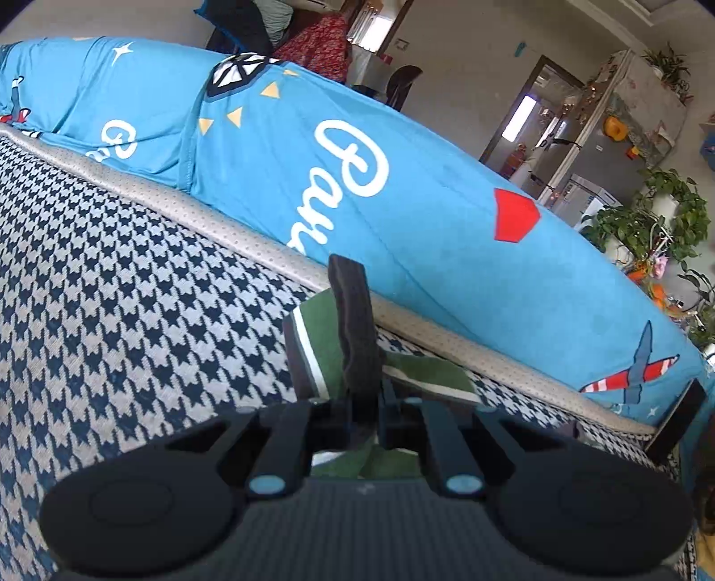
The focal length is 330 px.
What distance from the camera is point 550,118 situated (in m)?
3.215

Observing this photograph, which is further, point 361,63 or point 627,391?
point 361,63

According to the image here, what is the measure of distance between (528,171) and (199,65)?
8.867 ft

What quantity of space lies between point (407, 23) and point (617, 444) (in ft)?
14.997

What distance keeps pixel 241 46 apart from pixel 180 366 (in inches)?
72.89

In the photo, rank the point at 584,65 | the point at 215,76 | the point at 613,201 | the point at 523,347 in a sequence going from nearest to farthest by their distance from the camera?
the point at 215,76
the point at 523,347
the point at 613,201
the point at 584,65

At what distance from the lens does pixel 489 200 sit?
302 mm

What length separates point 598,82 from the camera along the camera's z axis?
4.707 feet

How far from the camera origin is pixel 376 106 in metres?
0.291

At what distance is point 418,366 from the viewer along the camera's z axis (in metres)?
0.241

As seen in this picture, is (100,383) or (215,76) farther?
(215,76)

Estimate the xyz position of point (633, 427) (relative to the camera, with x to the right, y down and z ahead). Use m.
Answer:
(0.420, 0.187, 0.370)

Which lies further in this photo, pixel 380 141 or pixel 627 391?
pixel 627 391

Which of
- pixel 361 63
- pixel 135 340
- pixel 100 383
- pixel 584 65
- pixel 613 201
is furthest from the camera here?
pixel 584 65

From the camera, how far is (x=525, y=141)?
3.473 metres

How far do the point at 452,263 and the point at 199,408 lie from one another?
26.0 centimetres

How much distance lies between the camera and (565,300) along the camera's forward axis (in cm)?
33.0

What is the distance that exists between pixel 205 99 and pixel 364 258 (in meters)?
0.242

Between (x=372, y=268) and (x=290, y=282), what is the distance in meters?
0.082

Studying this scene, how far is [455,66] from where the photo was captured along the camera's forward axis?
3112mm

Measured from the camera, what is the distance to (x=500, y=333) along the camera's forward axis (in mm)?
346

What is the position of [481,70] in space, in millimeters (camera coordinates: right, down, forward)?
(1389, -2845, 3056)

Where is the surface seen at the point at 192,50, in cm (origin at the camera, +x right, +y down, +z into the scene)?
(-20.0, -29.9, 25.8)
